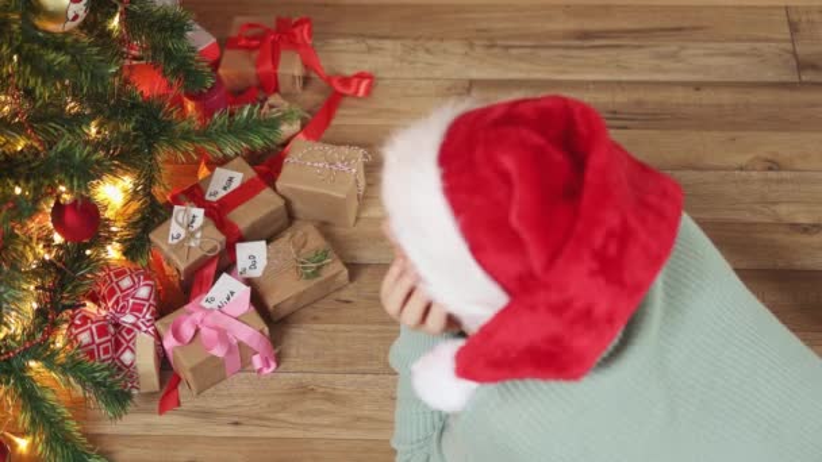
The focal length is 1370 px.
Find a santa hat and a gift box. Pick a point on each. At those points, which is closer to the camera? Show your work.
Santa hat: pixel (523, 237), depth ≈ 131.4 cm
Gift box: pixel (219, 218), depth ≈ 200.2 cm
Compare the depths: 131.4 < 200.2
Closer: santa hat
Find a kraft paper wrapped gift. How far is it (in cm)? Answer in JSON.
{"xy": [211, 238], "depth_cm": 196.2}
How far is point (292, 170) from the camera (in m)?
2.03
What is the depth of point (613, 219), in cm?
130.5
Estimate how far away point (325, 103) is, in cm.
220.7
